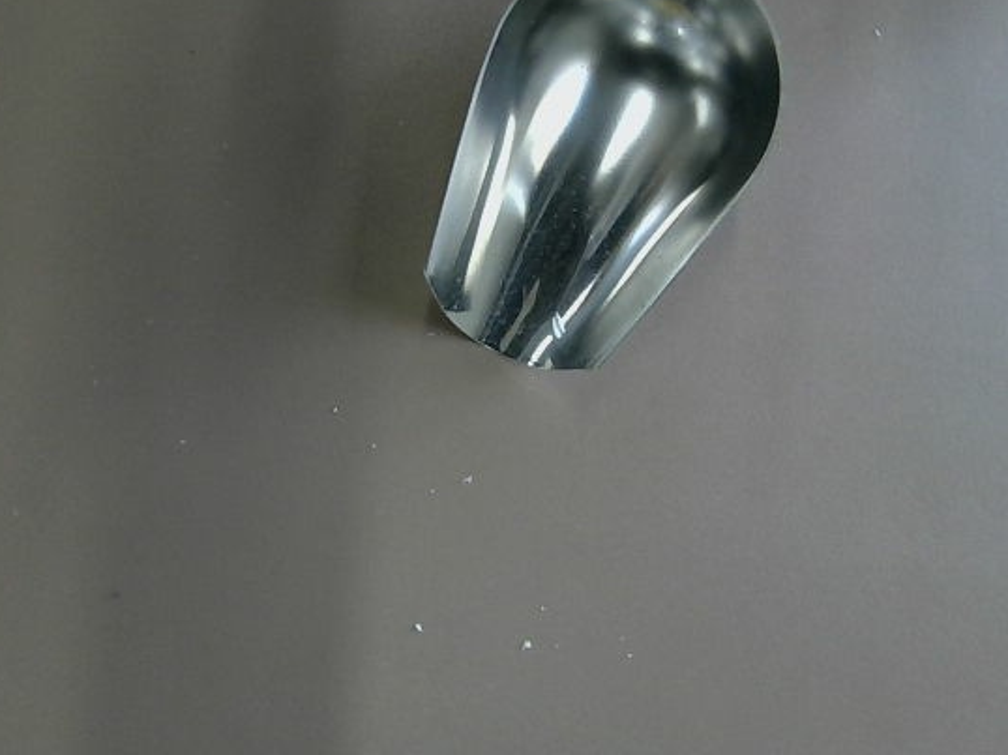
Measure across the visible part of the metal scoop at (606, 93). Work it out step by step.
Physical size ≈ 9.6 cm
Edge pixels: (487, 54), (764, 146)
Size in pixels = √((764 − 487)² + (146 − 54)²) = 292 px
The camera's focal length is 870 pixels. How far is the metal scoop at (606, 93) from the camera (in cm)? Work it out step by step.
Depth = focal length × physical size / size in pixels = 870 × 9.6 / 292 = 28.6 cm
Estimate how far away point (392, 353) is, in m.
0.312
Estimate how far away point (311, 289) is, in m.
0.310
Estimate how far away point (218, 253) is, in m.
0.308
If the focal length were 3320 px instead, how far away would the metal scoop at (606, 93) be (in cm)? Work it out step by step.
Depth = focal length × physical size / size in pixels = 3320 × 9.6 / 292 = 109.2 cm
